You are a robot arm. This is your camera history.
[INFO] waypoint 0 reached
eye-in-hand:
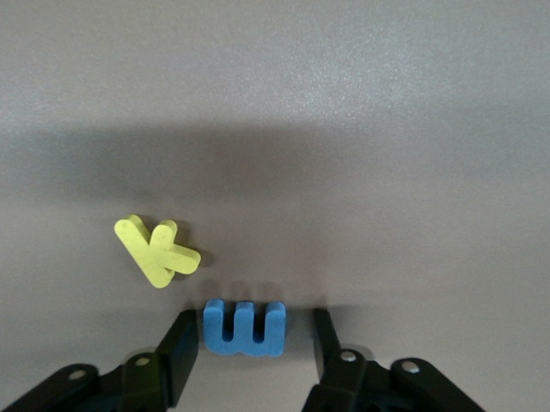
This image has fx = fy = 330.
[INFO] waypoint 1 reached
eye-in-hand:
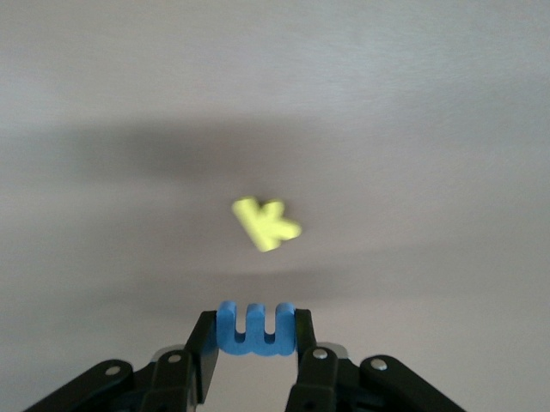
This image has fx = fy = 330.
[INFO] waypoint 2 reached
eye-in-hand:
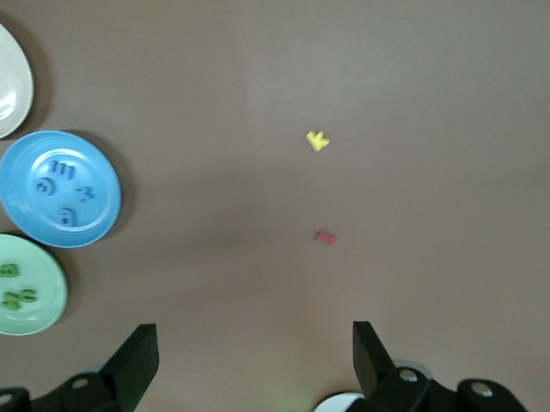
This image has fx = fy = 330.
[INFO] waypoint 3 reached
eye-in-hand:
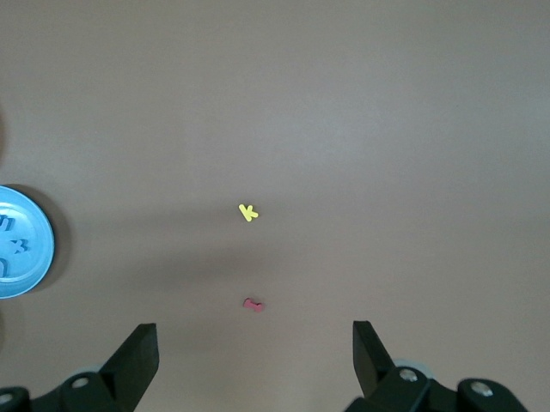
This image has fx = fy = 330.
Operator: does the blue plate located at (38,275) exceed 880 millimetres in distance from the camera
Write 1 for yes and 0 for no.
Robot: 0
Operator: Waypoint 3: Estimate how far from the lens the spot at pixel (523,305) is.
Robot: The camera is 615 millimetres from the spot at pixel (523,305).
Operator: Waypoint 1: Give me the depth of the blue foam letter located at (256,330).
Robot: Maybe 146 millimetres.
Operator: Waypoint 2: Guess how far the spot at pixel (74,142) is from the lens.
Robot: It's roughly 541 millimetres from the lens.
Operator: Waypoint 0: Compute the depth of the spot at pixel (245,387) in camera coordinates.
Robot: Roughly 161 millimetres from the viewpoint.
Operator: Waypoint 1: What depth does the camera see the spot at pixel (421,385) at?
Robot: 97 millimetres from the camera.
